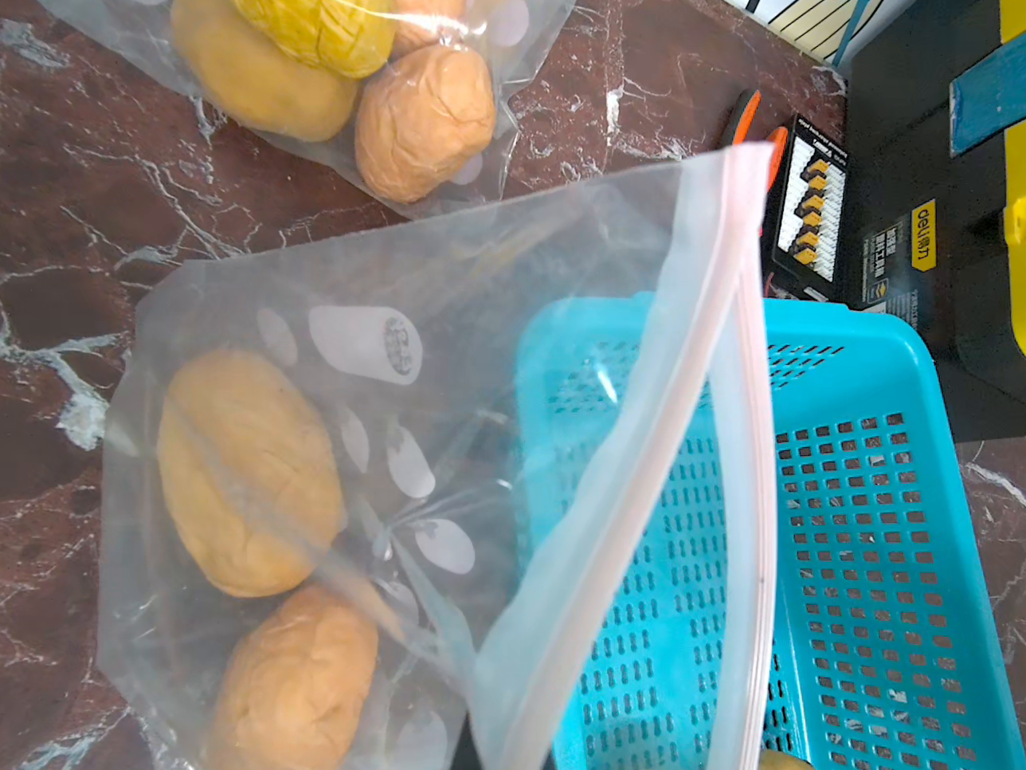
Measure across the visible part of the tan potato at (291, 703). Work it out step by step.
True span ~ 5.3 cm
Opposite edges: (223, 681), (358, 725)
Span in pixels = sqrt((358 - 223)**2 + (725 - 681)**2) = 142 px
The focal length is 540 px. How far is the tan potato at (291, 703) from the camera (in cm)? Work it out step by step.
Depth = focal length * true span / span in pixels = 540 * 5.3 / 142 = 20.2 cm
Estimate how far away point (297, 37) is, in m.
0.231
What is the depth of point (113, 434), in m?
0.250
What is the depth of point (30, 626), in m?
0.226
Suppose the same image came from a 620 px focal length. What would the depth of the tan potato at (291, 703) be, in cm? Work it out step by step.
Depth = focal length * true span / span in pixels = 620 * 5.3 / 142 = 23.1 cm
